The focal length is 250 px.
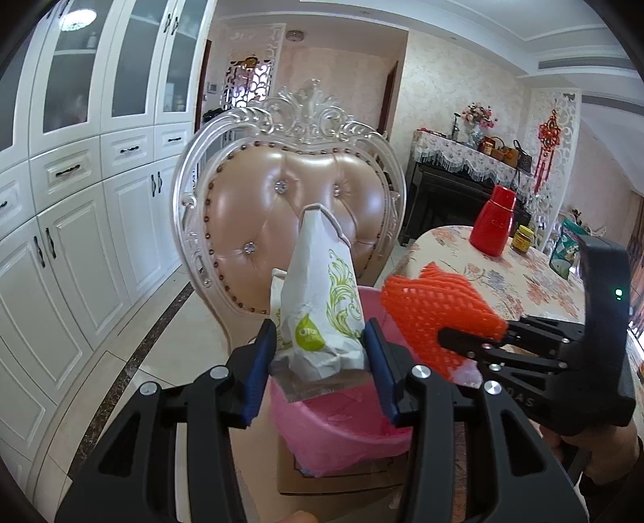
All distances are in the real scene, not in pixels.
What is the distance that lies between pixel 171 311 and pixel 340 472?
4.250ft

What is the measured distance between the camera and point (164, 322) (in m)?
1.155

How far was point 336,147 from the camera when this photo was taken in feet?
1.681

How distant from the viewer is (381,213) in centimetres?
59.0

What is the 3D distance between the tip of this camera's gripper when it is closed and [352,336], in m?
0.027

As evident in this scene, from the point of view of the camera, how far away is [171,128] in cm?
108.4

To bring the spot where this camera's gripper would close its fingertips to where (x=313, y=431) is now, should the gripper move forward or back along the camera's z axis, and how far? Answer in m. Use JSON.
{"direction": "forward", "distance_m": 0.056}

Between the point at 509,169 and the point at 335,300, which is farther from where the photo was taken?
the point at 509,169

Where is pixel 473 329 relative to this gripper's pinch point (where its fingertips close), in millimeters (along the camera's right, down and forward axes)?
(116, 14, 28)

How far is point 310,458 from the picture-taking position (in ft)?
0.665

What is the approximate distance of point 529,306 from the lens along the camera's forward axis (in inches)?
18.55

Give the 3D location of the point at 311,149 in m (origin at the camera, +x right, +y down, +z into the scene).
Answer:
(-0.019, -0.244, 0.488)

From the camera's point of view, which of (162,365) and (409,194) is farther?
(409,194)

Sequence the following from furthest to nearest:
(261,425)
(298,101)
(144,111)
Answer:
1. (144,111)
2. (298,101)
3. (261,425)

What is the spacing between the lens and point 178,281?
1454 mm

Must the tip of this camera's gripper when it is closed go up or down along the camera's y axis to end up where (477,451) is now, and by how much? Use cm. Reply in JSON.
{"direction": "down", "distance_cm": 2.0}

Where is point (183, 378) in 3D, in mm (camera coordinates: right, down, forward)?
(-620, 514, 916)

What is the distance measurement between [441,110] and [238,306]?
9.464 ft

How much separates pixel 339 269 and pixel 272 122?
426mm

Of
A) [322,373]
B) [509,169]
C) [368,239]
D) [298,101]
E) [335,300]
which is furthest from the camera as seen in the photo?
[509,169]

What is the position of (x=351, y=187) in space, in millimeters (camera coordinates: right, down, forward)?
(69, -169, 524)

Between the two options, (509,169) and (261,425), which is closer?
(261,425)

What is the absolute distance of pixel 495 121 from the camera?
188.1cm

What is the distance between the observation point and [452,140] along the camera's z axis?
2054mm

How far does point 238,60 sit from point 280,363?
3.641m

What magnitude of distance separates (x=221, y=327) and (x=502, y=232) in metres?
0.870

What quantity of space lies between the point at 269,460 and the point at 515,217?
9.964ft
